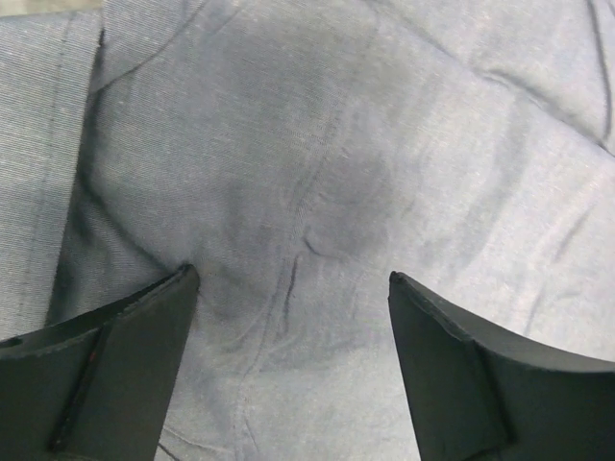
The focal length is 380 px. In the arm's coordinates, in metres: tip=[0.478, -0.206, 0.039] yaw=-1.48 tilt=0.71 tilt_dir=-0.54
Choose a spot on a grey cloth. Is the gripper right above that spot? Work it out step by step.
Grey cloth: pixel (300, 149)
Going straight down, the gripper lands at: (272, 259)
Error right in the picture ~ 0.012 m
Error up in the picture ~ 0.048 m
Picture right, in the arm's axes = (cos(yaw), sin(yaw)) = (cos(-1.48), sin(-1.48)) = (0.091, -0.996)
Picture up, in the arm's axes = (-sin(yaw), cos(yaw)) = (0.996, 0.091)
Move = error right * picture right + error up * picture up = 0.012 * (0.091, -0.996) + 0.048 * (0.996, 0.091) = (0.049, -0.008) m
Goal = tip + move = (0.478, -0.206) + (0.049, -0.008) = (0.527, -0.214) m
Distance to move = sqrt(0.049**2 + (-0.008)**2) = 0.050 m
Lined up (within 0.02 m)? 0.050 >= 0.02, so no
